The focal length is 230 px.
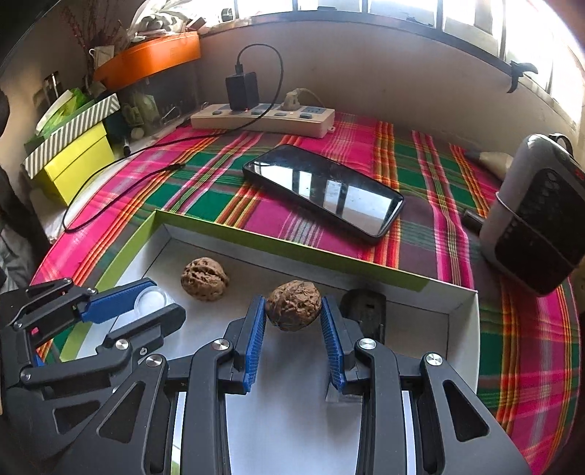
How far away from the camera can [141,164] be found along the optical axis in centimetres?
28.9

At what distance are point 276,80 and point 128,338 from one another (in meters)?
0.49

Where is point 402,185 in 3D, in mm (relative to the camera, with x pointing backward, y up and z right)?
(-222, 66, 124)

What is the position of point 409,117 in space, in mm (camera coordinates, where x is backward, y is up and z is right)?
(-332, 243, 225)

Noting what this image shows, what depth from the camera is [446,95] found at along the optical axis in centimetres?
26.7

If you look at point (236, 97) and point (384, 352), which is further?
point (236, 97)

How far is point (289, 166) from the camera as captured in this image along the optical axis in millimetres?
226

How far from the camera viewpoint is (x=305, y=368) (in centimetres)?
11.6

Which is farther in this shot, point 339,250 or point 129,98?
point 129,98

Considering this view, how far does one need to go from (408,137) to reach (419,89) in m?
0.11

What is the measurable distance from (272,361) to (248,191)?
0.523 ft

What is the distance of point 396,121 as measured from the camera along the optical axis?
35.0 cm

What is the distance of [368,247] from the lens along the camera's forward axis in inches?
6.70

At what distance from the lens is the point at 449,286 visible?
0.358 feet

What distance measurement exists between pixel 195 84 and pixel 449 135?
0.58m

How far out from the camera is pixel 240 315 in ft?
0.45

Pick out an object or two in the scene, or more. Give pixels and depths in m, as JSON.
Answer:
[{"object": "jar", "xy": [146, 303], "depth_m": 0.119}, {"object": "black phone", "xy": [325, 192], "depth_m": 0.198}, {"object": "brown walnut", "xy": [294, 305], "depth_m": 0.107}]
